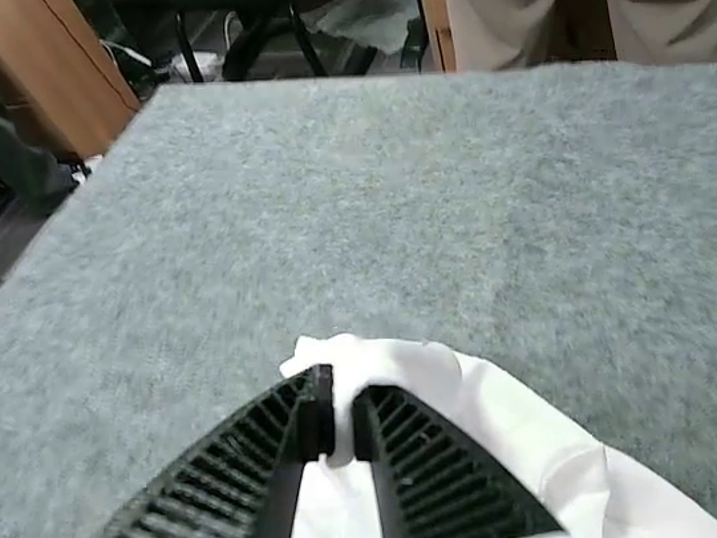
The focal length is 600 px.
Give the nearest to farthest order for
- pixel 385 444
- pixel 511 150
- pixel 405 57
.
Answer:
pixel 385 444, pixel 511 150, pixel 405 57

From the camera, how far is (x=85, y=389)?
0.458m

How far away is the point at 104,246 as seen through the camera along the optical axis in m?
0.562

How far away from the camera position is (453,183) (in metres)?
0.490

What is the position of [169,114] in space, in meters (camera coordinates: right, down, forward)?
(-0.208, -0.169, 0.672)

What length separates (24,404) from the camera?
46.9 centimetres

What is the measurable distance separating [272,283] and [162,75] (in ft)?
5.875

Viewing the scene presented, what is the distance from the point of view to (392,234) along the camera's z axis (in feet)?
1.556

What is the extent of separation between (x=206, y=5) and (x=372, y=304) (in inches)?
56.83

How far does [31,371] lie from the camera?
1.608 feet

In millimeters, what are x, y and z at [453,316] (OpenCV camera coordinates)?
(64, 32, 409)

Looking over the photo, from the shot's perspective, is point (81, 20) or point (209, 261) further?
point (81, 20)

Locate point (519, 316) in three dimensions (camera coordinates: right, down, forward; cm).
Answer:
(10.5, 3.1, 39.4)

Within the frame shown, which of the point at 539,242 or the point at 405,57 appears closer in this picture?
the point at 539,242

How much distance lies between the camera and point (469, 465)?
0.318 ft

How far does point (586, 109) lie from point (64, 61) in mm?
1691

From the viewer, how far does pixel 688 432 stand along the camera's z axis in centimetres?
31.4

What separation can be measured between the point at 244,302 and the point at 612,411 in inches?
10.68

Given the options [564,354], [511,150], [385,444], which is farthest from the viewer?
[511,150]

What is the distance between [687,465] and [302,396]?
0.264 meters

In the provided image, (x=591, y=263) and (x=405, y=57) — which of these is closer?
(x=591, y=263)

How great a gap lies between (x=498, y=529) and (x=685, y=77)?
1.672 ft

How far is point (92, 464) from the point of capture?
0.415 metres
